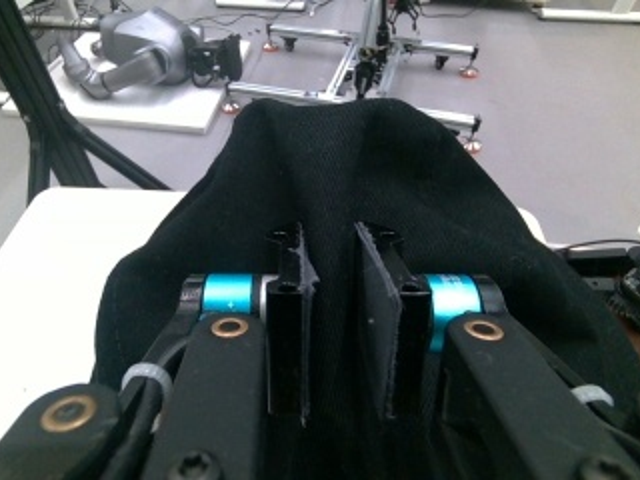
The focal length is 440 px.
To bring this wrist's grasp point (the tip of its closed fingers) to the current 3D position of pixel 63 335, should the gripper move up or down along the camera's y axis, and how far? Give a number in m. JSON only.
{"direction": "down", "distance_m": 0.078}

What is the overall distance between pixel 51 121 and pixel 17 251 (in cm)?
82.1

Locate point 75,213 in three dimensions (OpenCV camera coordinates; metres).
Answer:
(-0.280, -0.031, 0.475)

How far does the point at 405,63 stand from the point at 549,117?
0.670m

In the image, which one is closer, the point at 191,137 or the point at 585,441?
the point at 585,441

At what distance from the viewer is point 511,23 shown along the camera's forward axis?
2.358 m

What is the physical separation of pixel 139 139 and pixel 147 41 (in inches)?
15.08

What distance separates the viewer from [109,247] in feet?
1.445

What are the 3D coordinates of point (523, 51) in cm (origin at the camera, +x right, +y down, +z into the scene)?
(97.7, -91.5, 216.1)

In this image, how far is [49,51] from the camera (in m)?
1.979

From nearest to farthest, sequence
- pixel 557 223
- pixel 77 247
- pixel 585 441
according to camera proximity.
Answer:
pixel 585 441 → pixel 77 247 → pixel 557 223

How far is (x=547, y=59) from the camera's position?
2.116 metres

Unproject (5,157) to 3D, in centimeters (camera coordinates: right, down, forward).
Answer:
(-115.0, -30.3, 149.4)

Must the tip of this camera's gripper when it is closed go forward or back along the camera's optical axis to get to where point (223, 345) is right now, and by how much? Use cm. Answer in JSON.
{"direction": "back", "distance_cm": 4.9}

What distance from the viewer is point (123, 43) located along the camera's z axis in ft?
5.408

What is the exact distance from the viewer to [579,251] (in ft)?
1.057

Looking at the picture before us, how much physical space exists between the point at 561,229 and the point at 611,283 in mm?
1220

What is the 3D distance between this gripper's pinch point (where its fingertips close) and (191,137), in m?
1.636

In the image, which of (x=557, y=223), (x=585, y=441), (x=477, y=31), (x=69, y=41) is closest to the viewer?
(x=585, y=441)

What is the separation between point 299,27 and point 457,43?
793 mm

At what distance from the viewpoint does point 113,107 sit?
1.681 m

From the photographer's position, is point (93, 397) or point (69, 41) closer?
point (93, 397)

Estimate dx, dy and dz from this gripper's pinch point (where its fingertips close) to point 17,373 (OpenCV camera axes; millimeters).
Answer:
(-258, 105, 233)

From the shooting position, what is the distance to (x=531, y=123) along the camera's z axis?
1.767 metres

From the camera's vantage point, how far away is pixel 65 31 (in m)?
2.095

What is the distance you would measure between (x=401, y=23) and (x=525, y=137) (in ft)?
2.893

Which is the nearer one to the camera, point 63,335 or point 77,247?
point 63,335
